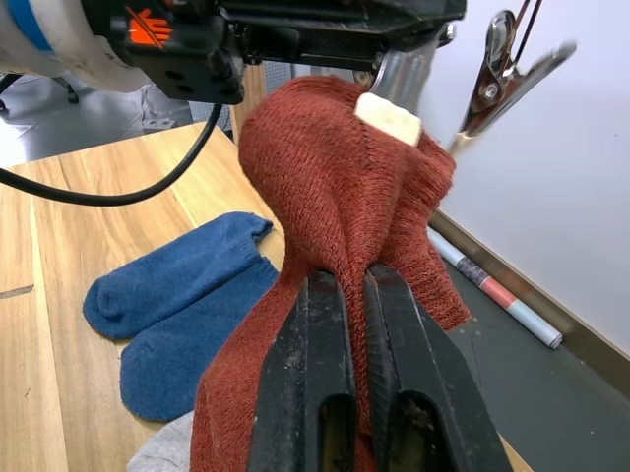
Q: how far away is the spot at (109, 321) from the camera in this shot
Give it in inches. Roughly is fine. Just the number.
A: 12
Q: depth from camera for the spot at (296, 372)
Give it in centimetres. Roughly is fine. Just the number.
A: 7
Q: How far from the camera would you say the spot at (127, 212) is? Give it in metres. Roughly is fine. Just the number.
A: 0.43
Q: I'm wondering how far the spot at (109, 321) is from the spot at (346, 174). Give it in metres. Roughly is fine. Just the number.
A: 0.29
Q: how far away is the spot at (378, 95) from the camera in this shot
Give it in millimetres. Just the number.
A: 119
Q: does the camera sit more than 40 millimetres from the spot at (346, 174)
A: yep
